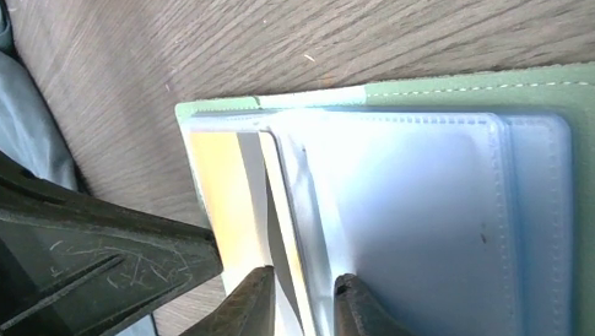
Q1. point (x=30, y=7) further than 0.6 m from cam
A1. no

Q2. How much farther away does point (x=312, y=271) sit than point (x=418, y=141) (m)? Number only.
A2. 0.043

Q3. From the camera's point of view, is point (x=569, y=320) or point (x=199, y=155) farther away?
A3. point (x=199, y=155)

